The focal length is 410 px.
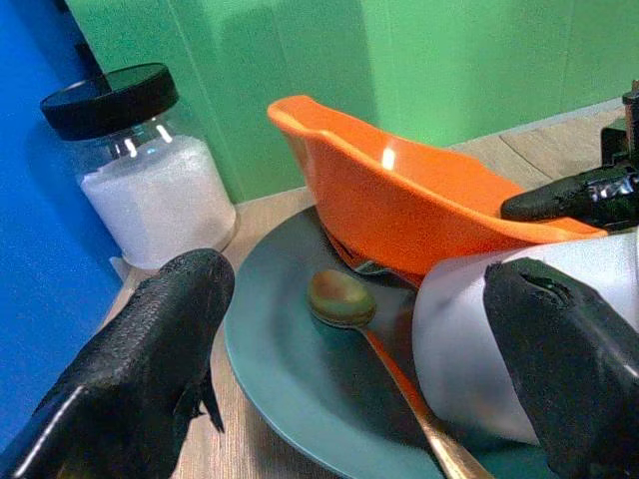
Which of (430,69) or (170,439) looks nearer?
(170,439)

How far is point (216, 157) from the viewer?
40.3 centimetres

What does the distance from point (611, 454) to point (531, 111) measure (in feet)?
1.470

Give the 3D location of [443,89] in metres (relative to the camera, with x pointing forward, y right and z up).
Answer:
(0.403, 0.121, 0.151)

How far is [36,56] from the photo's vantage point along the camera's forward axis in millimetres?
328

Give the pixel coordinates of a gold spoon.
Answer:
(343, 298)

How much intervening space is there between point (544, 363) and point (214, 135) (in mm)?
370

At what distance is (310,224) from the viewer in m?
0.309

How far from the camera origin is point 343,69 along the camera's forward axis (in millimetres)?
376

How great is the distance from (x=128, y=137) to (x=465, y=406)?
0.274 meters

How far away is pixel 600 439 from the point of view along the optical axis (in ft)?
0.201

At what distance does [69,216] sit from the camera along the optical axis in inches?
12.63

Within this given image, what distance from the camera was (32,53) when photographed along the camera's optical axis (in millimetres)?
325

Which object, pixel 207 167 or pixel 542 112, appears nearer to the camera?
pixel 207 167

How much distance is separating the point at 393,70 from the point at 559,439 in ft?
1.219

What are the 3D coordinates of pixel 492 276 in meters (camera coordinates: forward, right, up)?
(0.098, 0.041, -0.009)

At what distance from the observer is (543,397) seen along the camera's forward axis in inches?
3.00
